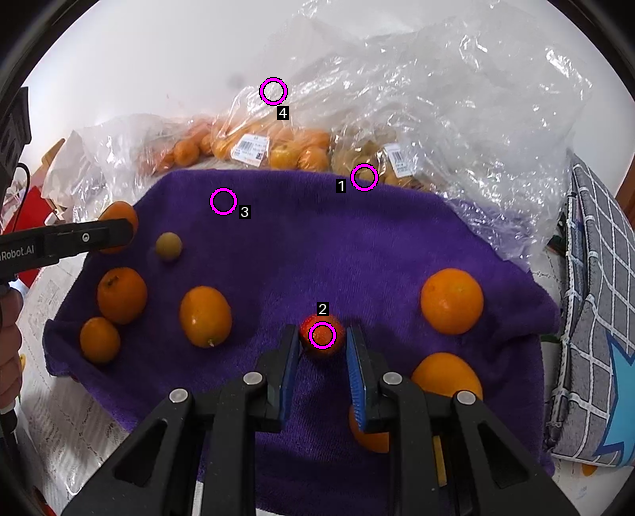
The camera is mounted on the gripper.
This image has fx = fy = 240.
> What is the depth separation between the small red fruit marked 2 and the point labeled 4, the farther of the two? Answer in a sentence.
I'd say 13.8 centimeters.
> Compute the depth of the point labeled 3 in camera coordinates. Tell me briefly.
Maybe 20.7 centimeters.
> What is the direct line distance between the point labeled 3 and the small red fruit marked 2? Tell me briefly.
Just about 16.3 centimeters.
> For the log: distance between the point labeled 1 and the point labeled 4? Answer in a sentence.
The distance is about 18.0 centimeters.
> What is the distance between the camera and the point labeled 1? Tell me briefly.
Somewhere near 21.7 centimeters.
